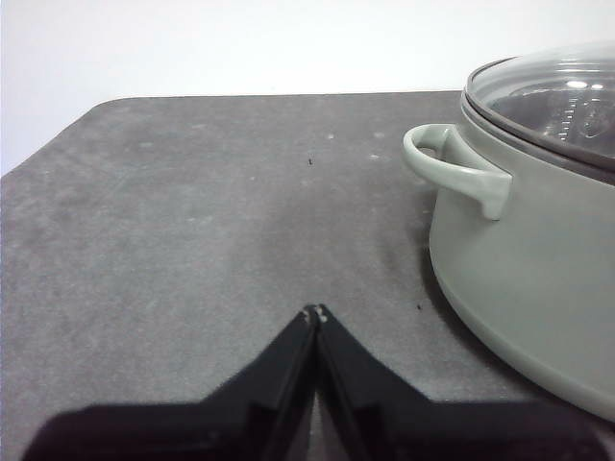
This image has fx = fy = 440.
Q: camera to the point at column 272, row 59 longer than camera to the point at column 340, row 149?
[A] Yes [B] No
A: A
Q: Tell me the distance from the viewpoint to the point at column 599, row 343.
[A] 39.8 cm [B] 19.5 cm
A: B
Q: In this image, which is closer: the point at column 552, row 101 or the point at column 381, row 210?
[A] the point at column 552, row 101 [B] the point at column 381, row 210
A: A
Q: What's the depth to the point at column 97, row 265?
[A] 101.8 cm [B] 35.5 cm [C] 60.2 cm [D] 172.3 cm
A: B
